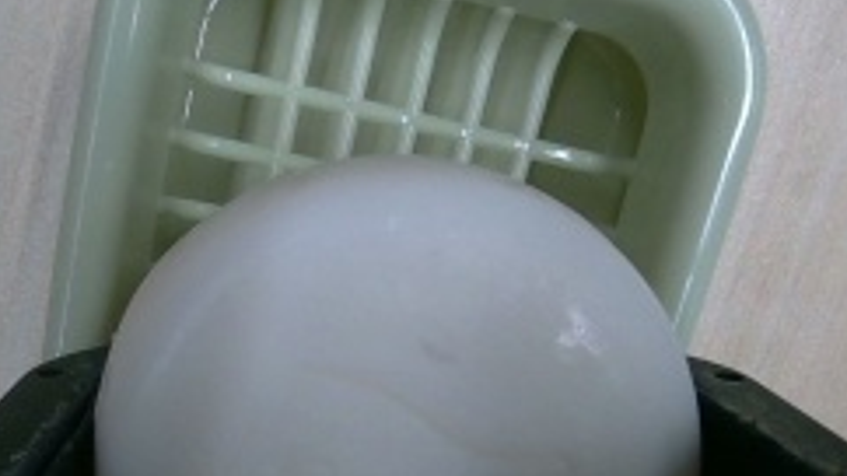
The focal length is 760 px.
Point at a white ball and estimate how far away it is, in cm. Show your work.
Position in the image: (397, 411)
Opposite edges: (99, 453), (698, 453)
Size in the image = 698 - 99 = 599 px
True size ~ 6.1 cm
Depth = focal length * true size / size in the image = 760 * 6.1 / 599 = 7.7 cm
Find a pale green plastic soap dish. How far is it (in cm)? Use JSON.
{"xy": [530, 54], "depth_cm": 10.5}
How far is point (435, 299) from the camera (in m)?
0.069
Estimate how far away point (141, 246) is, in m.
0.107
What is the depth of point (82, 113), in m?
0.090
